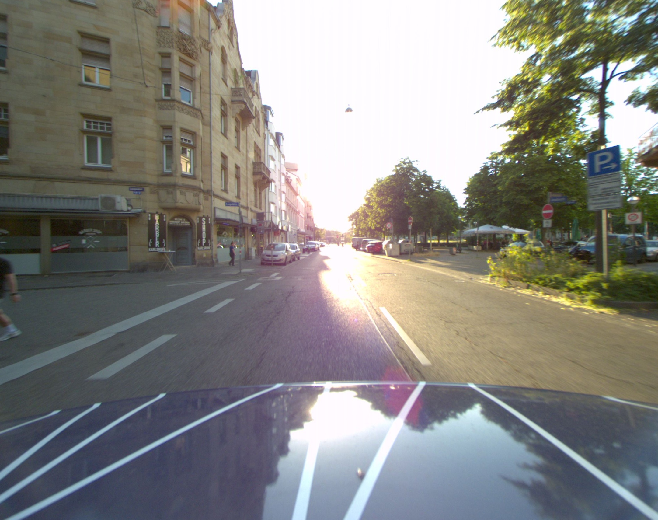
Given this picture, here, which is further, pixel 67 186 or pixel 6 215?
pixel 67 186

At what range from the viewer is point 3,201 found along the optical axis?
1180 centimetres

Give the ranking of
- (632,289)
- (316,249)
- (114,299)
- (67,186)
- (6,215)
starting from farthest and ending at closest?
(316,249) > (67,186) > (6,215) > (114,299) > (632,289)

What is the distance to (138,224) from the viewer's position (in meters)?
13.8

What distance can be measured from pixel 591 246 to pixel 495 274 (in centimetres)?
367

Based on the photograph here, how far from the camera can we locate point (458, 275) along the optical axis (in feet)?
41.8

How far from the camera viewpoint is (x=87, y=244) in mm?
13119

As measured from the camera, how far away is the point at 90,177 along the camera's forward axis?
1291 centimetres

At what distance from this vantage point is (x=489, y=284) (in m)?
9.85

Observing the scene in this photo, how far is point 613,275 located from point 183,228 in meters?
18.3

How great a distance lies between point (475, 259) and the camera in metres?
22.0

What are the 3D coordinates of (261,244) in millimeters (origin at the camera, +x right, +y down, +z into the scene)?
(-7038, -1710, 28882)

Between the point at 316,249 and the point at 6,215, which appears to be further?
the point at 316,249

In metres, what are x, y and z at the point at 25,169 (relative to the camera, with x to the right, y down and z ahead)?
(-13.40, -4.00, 12.02)

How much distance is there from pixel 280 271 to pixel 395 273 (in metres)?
6.53

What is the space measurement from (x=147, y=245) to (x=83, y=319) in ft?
28.1

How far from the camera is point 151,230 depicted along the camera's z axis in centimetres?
1417

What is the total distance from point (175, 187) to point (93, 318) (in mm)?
9518

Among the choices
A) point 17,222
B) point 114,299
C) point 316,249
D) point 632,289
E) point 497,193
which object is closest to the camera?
point 632,289

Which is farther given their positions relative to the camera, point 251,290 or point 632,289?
point 251,290

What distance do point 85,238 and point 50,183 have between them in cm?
443

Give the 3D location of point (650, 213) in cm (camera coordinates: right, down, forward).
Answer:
(3950, -577, 3363)

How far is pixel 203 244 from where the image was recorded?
16.6 meters
